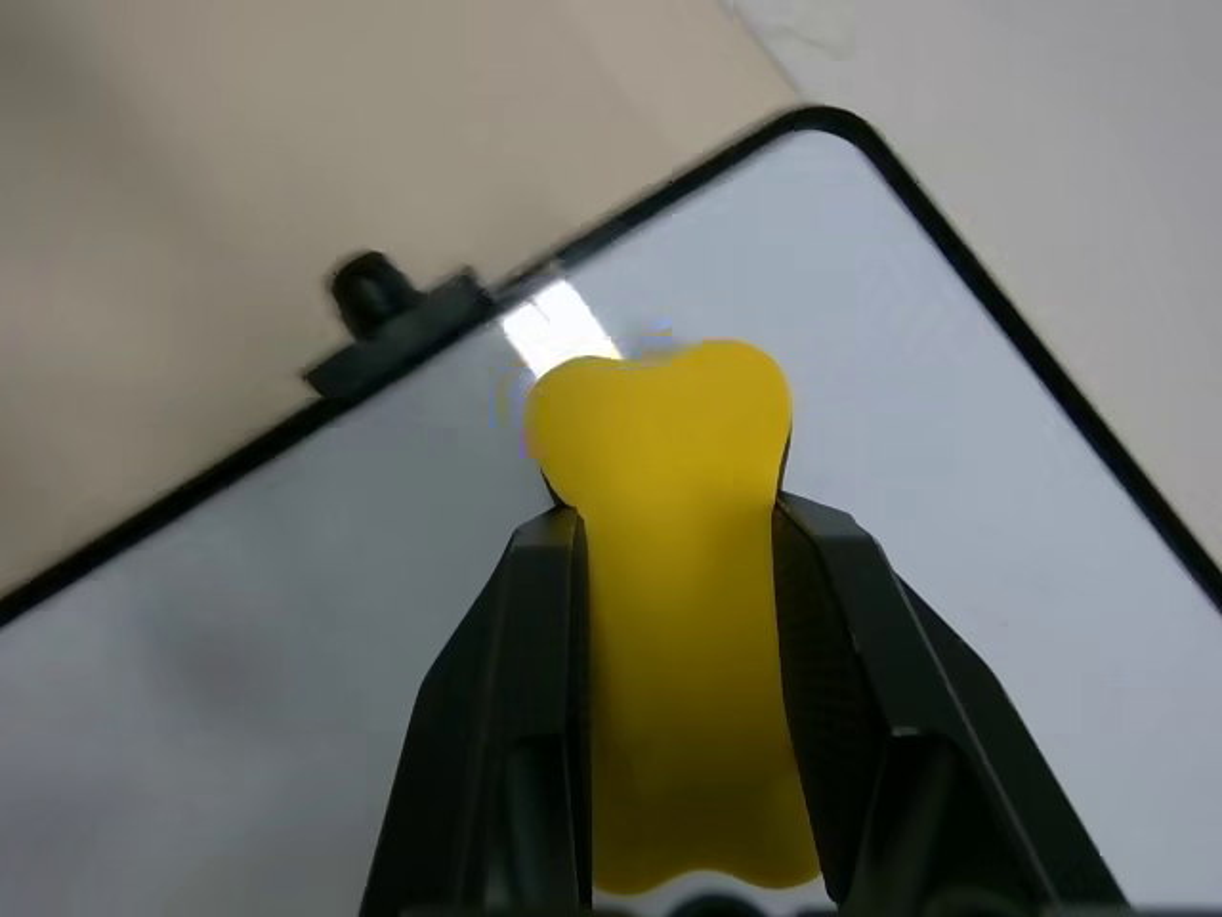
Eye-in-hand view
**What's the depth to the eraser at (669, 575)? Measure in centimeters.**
9.4 centimeters

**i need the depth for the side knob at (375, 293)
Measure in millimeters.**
119 millimeters

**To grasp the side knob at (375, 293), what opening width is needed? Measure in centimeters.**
1.2 centimeters

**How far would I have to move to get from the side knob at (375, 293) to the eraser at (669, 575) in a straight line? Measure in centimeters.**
6.5 centimeters

